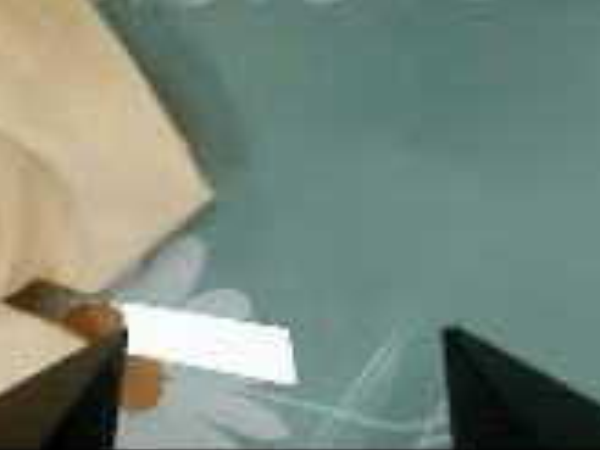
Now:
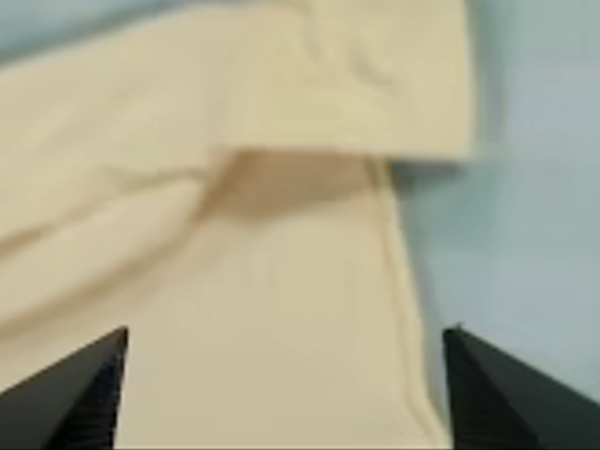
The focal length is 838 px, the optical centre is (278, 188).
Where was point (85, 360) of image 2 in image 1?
on the gripper
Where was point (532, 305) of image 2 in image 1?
out of view
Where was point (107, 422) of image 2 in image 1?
on the gripper
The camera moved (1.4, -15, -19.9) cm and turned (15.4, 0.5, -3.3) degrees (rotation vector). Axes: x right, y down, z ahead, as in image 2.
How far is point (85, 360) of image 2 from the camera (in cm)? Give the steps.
Same point in image 1: it moves with the camera, so can't triangulate
Depth ≈ 17.2 cm
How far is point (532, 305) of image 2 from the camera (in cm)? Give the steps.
Same point in image 1: out of view, so can't triangulate
Depth ≈ 33.6 cm
